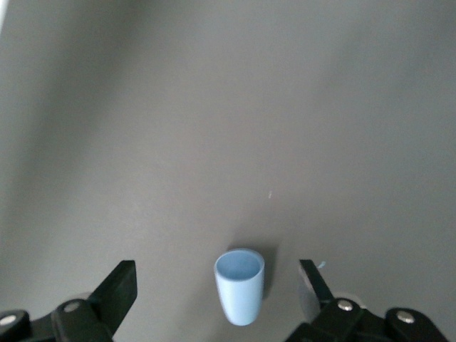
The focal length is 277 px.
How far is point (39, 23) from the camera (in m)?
0.41
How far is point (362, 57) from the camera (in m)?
0.38
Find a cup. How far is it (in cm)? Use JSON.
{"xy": [240, 286], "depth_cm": 41.6}
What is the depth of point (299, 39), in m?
0.39
